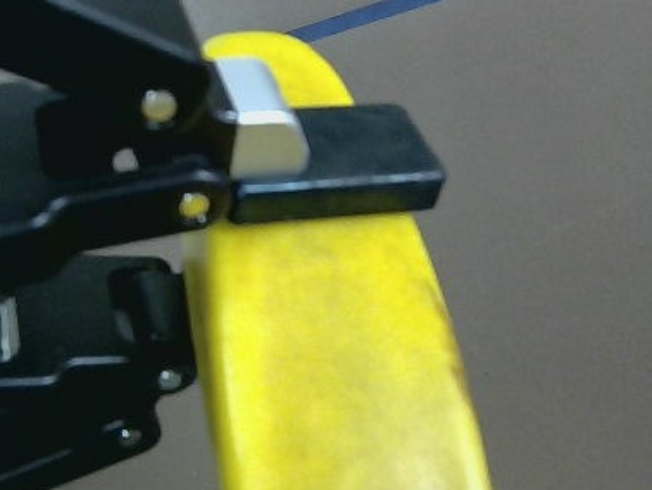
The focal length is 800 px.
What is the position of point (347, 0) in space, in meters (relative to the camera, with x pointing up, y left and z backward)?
(0.126, -0.011, -0.414)

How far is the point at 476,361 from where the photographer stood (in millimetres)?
345

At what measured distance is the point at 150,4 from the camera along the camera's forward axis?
0.364 feet

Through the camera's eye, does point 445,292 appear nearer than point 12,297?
No

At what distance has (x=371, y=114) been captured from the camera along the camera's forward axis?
14.2 centimetres

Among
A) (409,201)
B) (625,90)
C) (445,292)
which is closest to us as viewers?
(409,201)

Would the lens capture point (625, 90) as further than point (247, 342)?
Yes

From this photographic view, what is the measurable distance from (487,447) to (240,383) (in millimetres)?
242

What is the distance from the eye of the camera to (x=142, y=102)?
0.359 ft

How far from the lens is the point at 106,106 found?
109 mm

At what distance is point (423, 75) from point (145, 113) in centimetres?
28.8

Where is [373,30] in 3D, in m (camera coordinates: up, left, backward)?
(0.107, -0.023, -0.402)

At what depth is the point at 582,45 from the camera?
0.34 meters

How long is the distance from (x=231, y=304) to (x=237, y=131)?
26mm

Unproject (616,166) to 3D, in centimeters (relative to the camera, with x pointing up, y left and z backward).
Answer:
(3.1, -11.4, -32.8)

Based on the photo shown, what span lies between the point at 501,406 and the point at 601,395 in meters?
0.04

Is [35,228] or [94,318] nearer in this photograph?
[35,228]

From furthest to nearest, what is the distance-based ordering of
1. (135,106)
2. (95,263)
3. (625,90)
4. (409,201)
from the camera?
(625,90)
(95,263)
(409,201)
(135,106)

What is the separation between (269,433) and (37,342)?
0.161 ft

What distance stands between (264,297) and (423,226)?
0.25m

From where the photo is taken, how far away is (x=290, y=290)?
0.12 metres

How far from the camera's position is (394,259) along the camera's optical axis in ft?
0.43

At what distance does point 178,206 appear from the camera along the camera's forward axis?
12.0 cm
